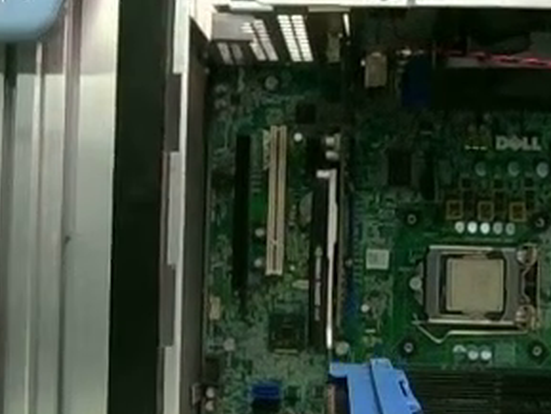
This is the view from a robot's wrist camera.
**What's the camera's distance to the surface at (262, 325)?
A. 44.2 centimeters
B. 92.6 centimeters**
A.

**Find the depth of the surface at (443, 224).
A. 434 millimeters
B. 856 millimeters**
A.

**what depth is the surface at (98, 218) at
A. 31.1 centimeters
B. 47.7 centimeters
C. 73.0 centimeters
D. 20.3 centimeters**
B.

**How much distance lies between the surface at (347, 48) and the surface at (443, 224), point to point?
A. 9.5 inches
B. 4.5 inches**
B.

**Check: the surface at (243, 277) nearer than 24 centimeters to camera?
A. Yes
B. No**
B.

